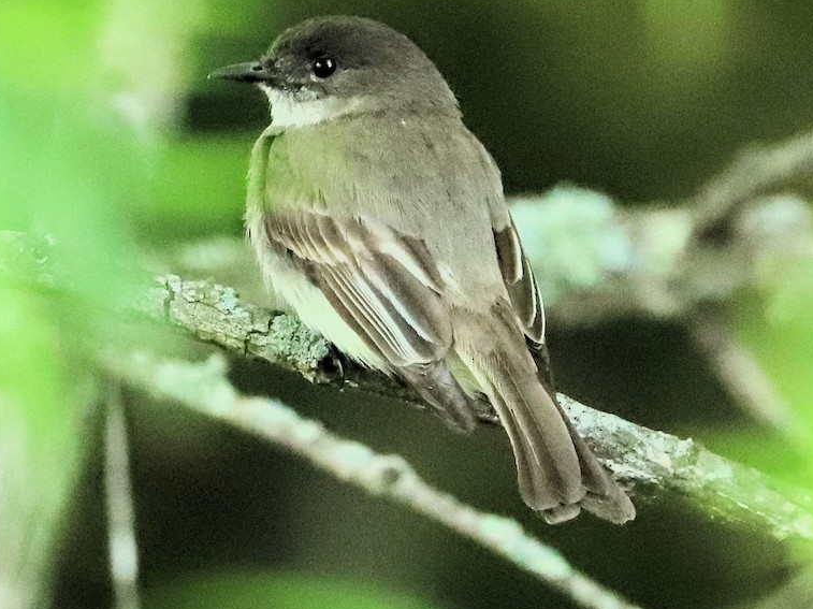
1. So is the eastern phoebe at pixel (407, 246) further from the camera than 80cm, would you say?
Nope.
2. From the camera, how far is the spot at (274, 600)? In centimeters, please. Digits only.
60.2
3. distance from camera to the spot at (184, 453)? In centimeters, please. Digits only.
60.4
4. Estimate the distance between the camera and the spot at (681, 272). In centimeters, please. Digits only.
66.4
5. Tell me the distance from the viewpoint to the spot at (81, 68). In centimeters, please. Digits only.
53.3
6. Not the pixel distance, the real one: how far is the spot at (274, 600) from the eastern phoebe at pixel (407, 246)? In centimeters, please. Digits only.
12.7
